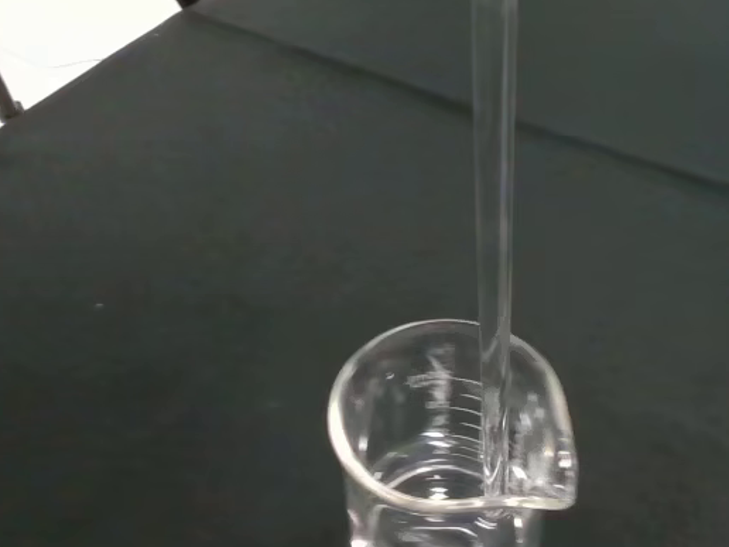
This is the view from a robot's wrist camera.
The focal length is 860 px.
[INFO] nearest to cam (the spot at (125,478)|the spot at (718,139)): The spot at (125,478)
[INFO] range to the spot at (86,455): 35.5 cm
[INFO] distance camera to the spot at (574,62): 53.1 cm
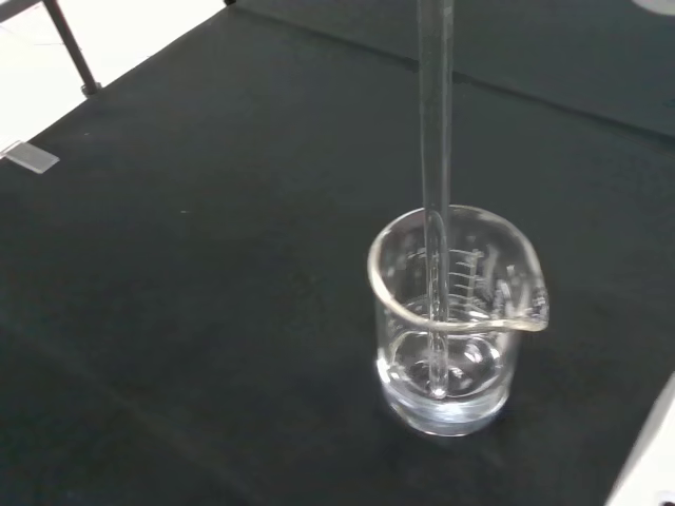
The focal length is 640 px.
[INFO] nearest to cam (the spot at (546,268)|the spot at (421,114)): The spot at (546,268)
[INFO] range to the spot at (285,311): 36.9 cm
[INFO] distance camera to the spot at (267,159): 45.9 cm
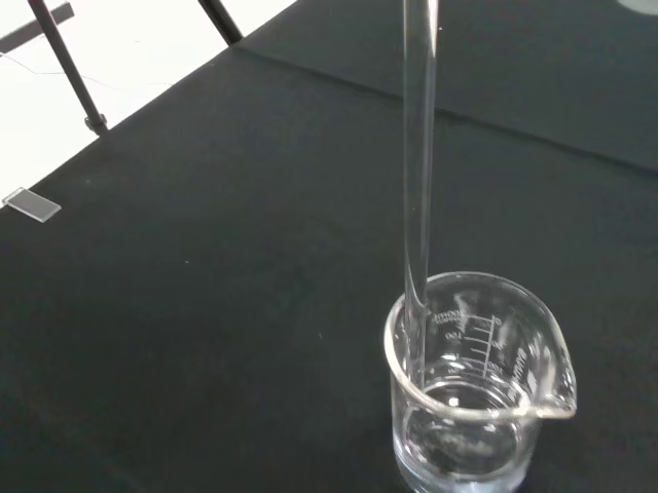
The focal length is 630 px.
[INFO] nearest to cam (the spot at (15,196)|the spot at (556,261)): The spot at (556,261)
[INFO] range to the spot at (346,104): 51.9 cm
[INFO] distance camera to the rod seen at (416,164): 45.6 cm
